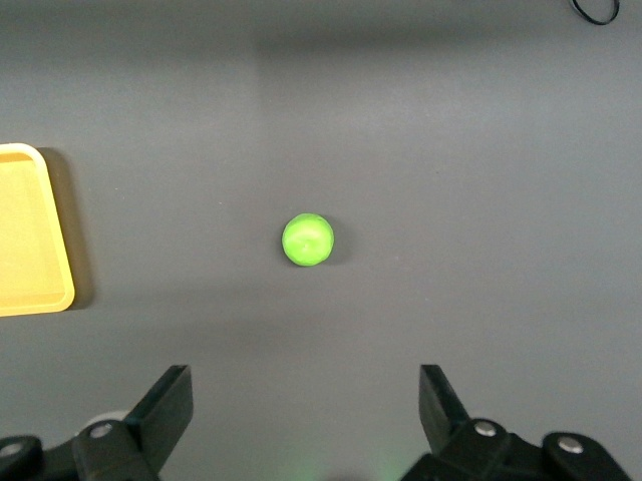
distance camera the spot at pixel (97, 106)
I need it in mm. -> 584 mm
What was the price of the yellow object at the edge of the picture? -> The photo doesn't show its price, so I can't tell.
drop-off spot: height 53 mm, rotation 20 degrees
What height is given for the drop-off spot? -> The drop-off spot's height is given as 53 mm.
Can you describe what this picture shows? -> It shows a grey surface with a bright green round object near the middle, a yellow tray partly in view on the left, a bit of thin black loop at the top right, and two black gripper fingers along the bottom.
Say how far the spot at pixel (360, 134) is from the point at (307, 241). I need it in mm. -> 184 mm
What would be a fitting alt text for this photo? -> A bright green round object on a plain grey surface, with part of a yellow tray at the left and black gripper fingers at the bottom.
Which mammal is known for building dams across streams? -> The beaver is known for building dams across streams.
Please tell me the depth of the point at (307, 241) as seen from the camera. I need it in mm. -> 550 mm
